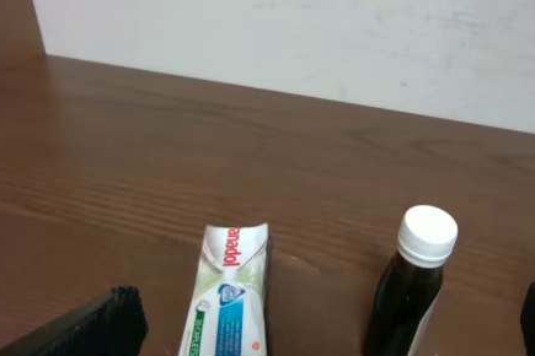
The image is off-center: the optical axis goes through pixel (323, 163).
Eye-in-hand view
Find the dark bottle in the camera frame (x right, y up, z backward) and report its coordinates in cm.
(4.7, -6.8, -22.0)

